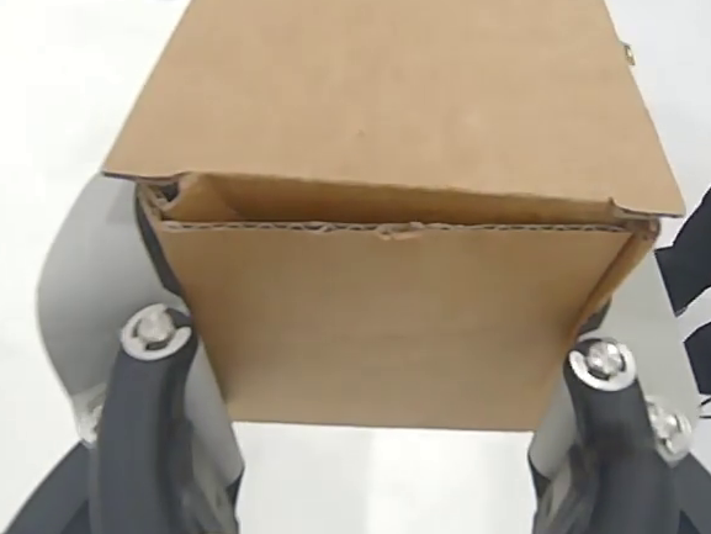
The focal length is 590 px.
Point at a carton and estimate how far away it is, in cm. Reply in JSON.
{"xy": [403, 83], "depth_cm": 10.2}
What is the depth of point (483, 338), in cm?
11.0
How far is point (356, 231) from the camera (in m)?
0.087
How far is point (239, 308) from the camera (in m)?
0.101
